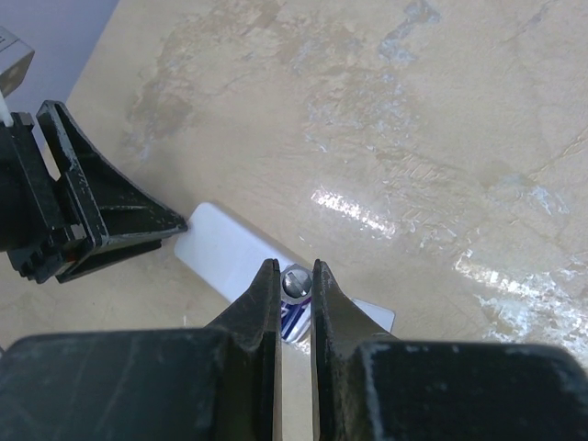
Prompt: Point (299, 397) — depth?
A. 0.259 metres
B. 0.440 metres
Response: A

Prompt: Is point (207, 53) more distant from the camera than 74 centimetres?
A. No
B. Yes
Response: A

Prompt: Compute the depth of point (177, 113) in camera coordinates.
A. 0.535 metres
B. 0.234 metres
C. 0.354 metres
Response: C

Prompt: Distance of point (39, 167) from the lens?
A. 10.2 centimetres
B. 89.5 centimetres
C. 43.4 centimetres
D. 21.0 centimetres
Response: D

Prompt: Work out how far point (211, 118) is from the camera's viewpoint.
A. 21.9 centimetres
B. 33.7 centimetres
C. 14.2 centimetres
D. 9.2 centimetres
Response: B

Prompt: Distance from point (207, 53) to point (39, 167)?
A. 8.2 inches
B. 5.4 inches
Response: A

